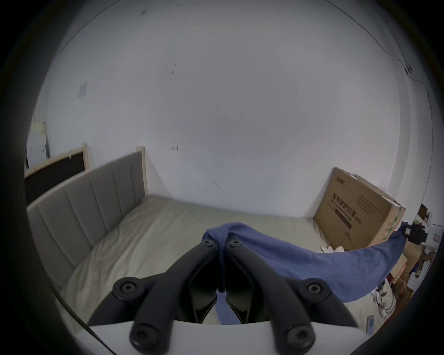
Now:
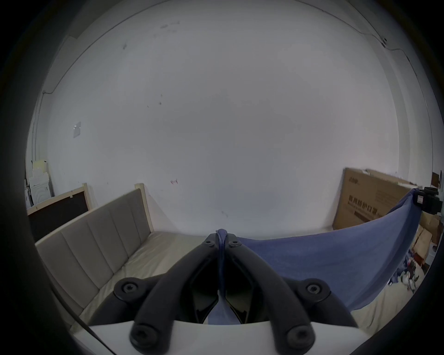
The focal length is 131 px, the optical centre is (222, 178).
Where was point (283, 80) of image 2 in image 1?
[294, 74]
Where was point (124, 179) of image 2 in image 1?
[126, 142]
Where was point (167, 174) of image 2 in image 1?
[169, 141]
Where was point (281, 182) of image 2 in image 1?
[273, 166]
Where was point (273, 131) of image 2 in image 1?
[274, 118]
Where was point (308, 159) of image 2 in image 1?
[301, 151]
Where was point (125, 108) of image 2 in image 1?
[136, 74]
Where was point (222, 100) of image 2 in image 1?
[232, 81]
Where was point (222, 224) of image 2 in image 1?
[212, 195]
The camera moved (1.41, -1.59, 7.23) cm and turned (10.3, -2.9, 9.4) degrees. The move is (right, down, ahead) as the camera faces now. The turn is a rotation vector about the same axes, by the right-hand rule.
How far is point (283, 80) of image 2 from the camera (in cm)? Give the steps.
In image 1: (294, 74)
Lens distortion: too large to triangulate
Depth by eye ≈ 63.7 cm
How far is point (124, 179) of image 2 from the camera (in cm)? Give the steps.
In image 1: (126, 142)
Lens distortion: too large to triangulate
Depth by eye ≈ 88.3 cm
